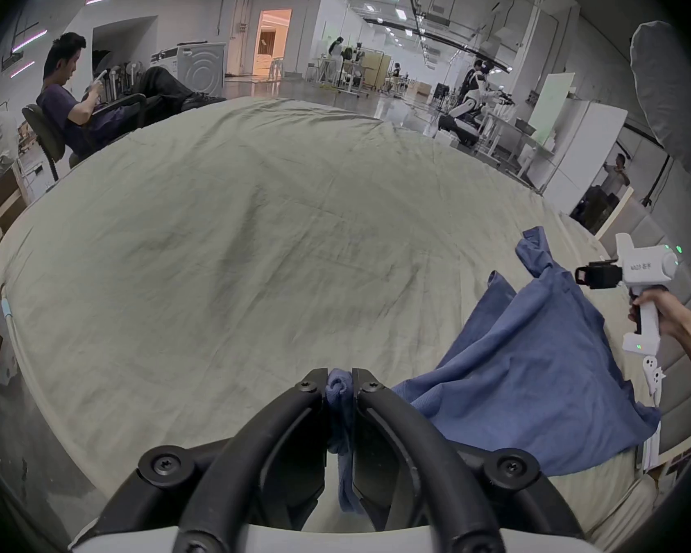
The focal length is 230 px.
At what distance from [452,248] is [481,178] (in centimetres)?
46.3

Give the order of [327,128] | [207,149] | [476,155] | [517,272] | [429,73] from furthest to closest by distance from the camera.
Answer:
[429,73] → [476,155] → [327,128] → [207,149] → [517,272]

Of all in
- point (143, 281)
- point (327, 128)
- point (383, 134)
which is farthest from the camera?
point (383, 134)

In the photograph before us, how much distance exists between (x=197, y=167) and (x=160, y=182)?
0.074 m

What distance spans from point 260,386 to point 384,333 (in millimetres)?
119

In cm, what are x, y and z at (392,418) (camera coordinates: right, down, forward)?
(1.6, 4.7, 6.8)

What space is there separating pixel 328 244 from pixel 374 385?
0.203 meters

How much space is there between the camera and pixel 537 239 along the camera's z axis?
39.0cm

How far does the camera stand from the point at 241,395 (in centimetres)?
15.2

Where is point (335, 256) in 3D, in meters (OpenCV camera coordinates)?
(-0.011, -0.022, 0.262)

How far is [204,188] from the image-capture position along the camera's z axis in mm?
297

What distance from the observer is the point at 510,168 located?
3.148m

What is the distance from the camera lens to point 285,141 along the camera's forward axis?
0.458 meters

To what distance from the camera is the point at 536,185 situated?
2677mm

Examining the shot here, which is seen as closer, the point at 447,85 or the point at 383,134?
the point at 383,134

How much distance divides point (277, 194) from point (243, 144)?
0.722ft

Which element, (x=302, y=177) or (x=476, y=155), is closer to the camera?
(x=302, y=177)

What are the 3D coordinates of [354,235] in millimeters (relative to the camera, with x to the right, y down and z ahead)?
(11, -52, 292)

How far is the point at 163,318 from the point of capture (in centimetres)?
17.0

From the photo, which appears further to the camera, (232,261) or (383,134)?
(383,134)

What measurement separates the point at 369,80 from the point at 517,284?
23.542 ft

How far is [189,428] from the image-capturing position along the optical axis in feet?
0.406

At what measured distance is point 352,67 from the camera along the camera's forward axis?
4.009 metres
